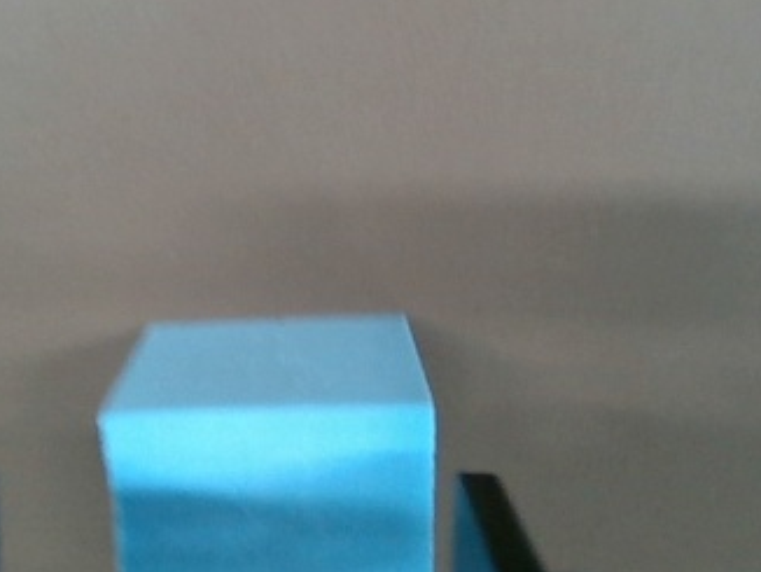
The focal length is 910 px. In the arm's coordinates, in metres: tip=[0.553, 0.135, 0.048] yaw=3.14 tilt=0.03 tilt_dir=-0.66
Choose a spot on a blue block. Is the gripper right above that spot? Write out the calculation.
Blue block: pixel (271, 440)
Spot straight below the gripper: (231, 502)
Gap right in the picture ≈ 0.008 m
Gap up in the picture ≈ 0.015 m
Picture right, in the arm's axes = (cos(yaw), sin(yaw)) = (cos(3.14), sin(3.14)) = (-1.000, 0.002)
Picture up, in the arm's axes = (-sin(yaw), cos(yaw)) = (-0.002, -1.000)
Move = gap right × picture right + gap up × picture up = 0.008 × (-1.000, 0.002) + 0.015 × (-0.002, -1.000) = (-0.008, -0.015) m
New position = tip + move = (0.553, 0.135) + (-0.008, -0.015) = (0.545, 0.120) m
Length of the move = √((-0.008)² + (-0.015)²) = 0.017 m
Lined up (within 0.02 m)? 0.017 < 0.02, so yes
